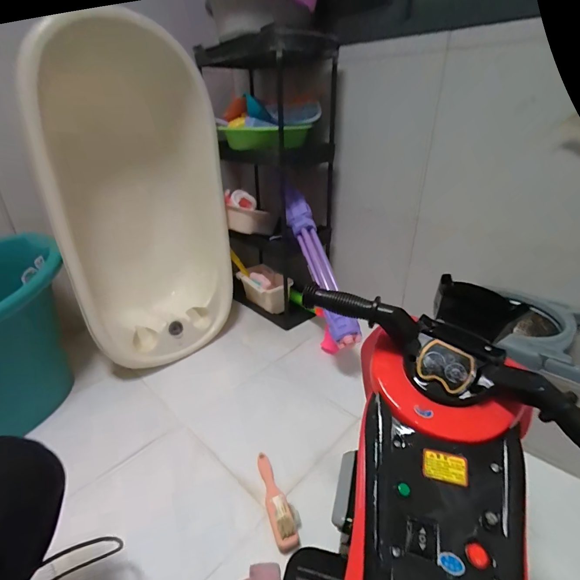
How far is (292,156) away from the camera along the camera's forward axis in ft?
3.128

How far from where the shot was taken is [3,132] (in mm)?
842

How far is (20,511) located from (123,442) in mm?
405

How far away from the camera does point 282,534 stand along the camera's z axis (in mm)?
556

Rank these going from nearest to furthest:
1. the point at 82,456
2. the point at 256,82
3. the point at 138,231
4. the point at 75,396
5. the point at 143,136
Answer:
the point at 82,456
the point at 143,136
the point at 75,396
the point at 256,82
the point at 138,231

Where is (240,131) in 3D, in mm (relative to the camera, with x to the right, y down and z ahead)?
(-134, -426, 911)

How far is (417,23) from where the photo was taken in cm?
79.0

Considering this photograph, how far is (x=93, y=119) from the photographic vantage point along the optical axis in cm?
68.9

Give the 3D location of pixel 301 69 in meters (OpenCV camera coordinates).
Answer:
(0.027, -0.527, 0.809)

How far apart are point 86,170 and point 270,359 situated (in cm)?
73.2

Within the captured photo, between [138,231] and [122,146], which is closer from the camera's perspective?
[122,146]

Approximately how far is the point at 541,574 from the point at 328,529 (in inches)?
12.98

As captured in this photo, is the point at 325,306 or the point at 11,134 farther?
the point at 11,134

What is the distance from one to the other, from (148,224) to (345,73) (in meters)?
0.771

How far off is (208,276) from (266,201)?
1.284 feet

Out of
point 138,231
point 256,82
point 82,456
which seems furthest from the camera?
point 138,231

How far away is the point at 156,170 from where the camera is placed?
972mm

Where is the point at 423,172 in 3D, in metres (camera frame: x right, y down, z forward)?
(0.359, -0.315, 0.908)

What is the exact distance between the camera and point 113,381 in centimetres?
92.4

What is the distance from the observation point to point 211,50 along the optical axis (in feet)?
2.617

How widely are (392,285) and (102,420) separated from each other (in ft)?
4.141

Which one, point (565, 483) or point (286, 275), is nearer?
point (565, 483)

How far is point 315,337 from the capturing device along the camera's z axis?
1.067 meters
